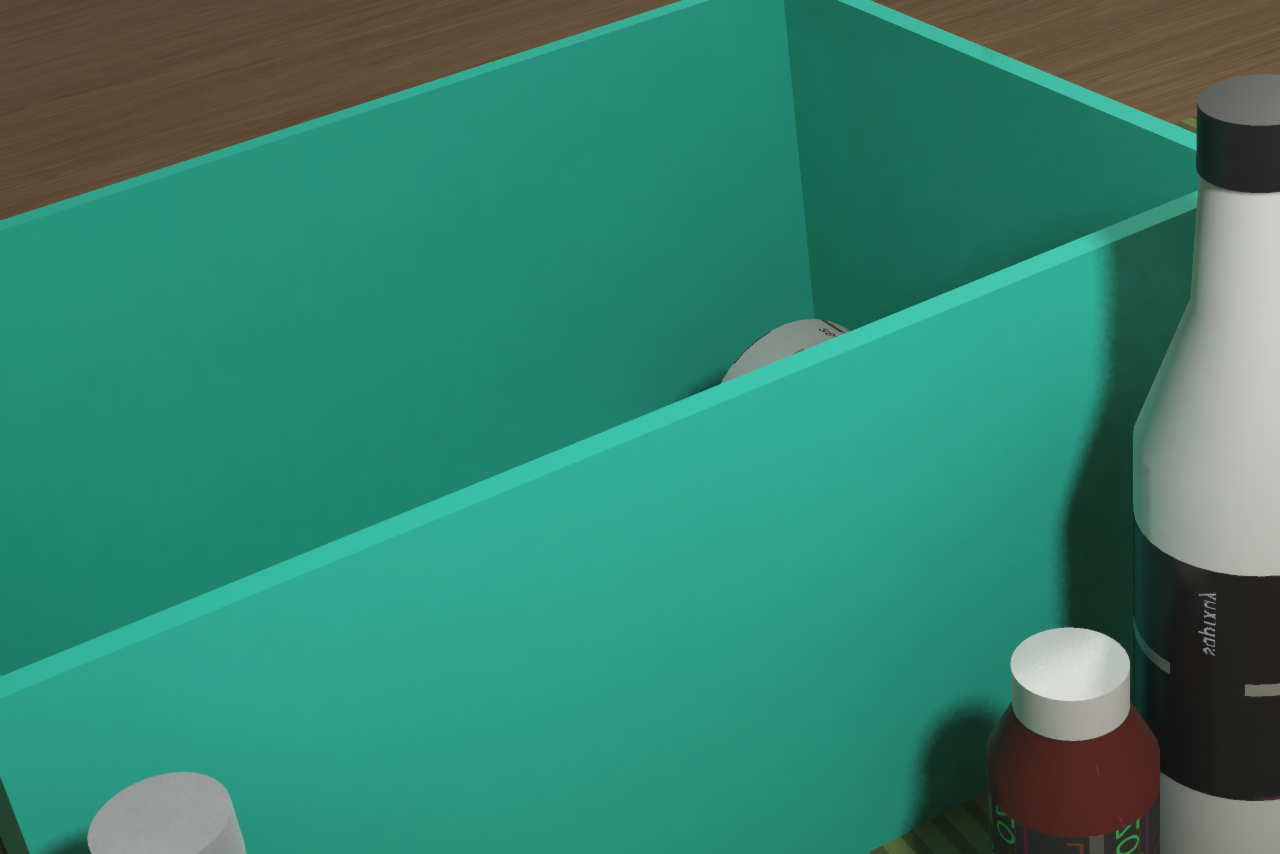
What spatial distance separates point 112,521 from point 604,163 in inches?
8.77

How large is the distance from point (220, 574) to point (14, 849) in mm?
199

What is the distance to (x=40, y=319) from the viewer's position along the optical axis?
682 millimetres

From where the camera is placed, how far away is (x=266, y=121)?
350.1cm

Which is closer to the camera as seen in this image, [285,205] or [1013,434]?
[1013,434]

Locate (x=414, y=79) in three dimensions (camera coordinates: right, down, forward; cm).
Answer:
(-39.6, -61.0, 358.0)

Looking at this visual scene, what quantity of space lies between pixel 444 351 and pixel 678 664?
257 mm

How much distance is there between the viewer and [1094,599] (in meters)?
0.614

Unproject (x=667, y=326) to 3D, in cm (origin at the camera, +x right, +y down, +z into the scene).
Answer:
(1.1, -4.0, 81.3)

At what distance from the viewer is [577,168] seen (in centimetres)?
76.2

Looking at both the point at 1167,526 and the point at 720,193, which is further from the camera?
the point at 720,193

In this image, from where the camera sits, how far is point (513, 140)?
743 millimetres

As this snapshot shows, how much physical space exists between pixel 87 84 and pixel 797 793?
3446 millimetres

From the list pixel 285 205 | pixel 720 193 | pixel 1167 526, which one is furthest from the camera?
pixel 720 193

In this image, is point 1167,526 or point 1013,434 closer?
point 1167,526

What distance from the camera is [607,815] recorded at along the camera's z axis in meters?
0.550

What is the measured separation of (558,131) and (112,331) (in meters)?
0.177

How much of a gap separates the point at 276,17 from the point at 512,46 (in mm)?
577

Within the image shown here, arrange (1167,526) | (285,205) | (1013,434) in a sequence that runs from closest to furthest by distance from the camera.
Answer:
(1167,526) < (1013,434) < (285,205)

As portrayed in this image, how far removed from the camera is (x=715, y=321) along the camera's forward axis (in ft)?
2.702

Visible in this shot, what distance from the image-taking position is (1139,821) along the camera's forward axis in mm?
528

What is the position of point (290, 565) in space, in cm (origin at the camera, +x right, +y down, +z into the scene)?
(-8.1, 3.2, 47.4)

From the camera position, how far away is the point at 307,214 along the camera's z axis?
715mm
